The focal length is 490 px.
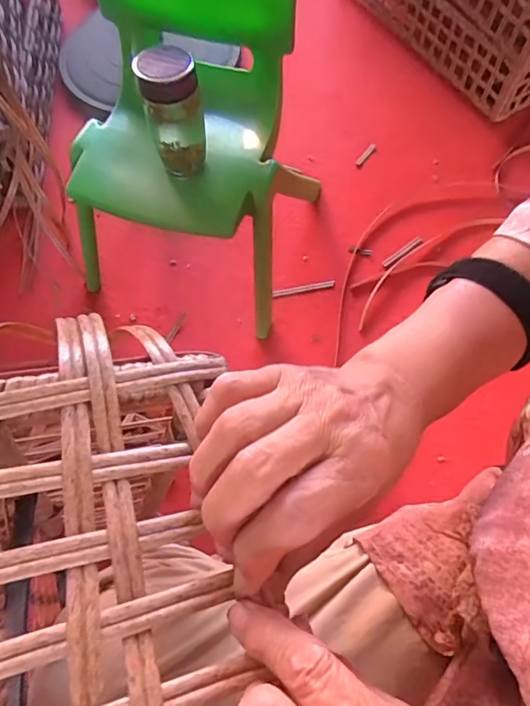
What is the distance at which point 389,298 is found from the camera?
3.307 feet

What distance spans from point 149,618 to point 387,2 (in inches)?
69.10

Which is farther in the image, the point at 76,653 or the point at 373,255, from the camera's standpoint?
the point at 373,255

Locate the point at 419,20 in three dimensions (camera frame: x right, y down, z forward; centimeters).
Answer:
(42.0, -90.6, 134.8)

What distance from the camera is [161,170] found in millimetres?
774

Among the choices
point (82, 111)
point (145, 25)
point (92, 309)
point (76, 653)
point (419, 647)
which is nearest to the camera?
point (76, 653)

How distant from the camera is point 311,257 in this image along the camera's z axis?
3.345ft

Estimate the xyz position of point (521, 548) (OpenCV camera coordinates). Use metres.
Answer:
(0.116, 0.088, 0.223)

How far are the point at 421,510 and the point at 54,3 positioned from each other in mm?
1519

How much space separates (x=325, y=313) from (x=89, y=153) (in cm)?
49.5

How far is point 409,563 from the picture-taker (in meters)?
0.336

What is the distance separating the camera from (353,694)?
6.68 inches

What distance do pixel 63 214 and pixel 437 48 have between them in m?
1.066

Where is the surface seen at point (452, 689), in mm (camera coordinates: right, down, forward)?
(105, 188, 276)

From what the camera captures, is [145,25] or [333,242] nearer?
[145,25]

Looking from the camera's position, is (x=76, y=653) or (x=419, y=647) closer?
(x=76, y=653)

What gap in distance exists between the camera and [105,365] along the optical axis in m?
0.239

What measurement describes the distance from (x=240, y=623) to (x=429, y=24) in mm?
1555

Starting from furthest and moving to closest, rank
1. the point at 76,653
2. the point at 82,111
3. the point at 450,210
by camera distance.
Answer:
1. the point at 82,111
2. the point at 450,210
3. the point at 76,653

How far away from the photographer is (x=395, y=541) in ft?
1.165

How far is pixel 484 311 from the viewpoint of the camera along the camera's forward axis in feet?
0.961

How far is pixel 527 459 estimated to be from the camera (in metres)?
0.266

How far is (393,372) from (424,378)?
0.057 feet
